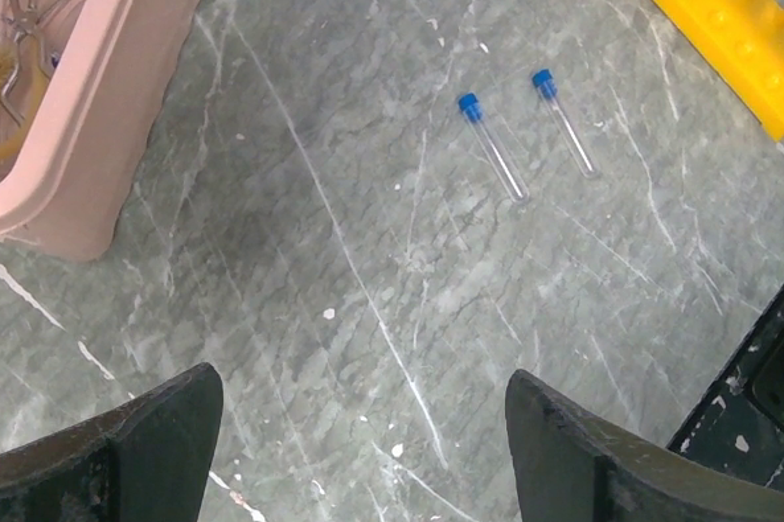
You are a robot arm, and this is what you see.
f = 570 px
I need to line up with the pink tub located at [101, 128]. How far sideways?
=> left: 12.5 cm
Suppose you drive the end effector forward by 9 cm. Would you still come up short of the pink tub? True or false?
=> true
